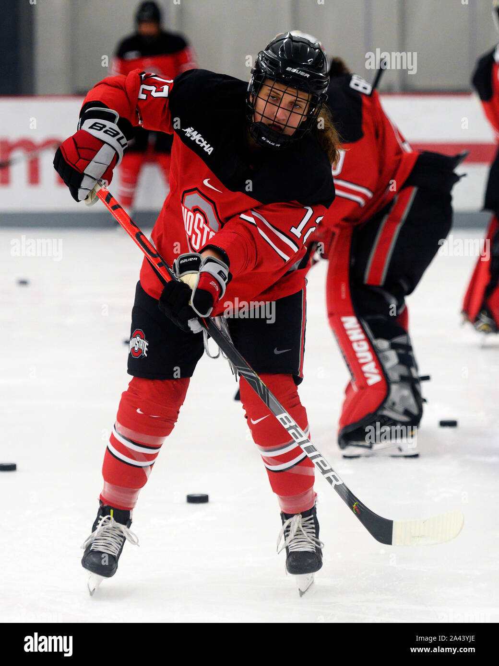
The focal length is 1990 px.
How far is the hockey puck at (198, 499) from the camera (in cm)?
457.8
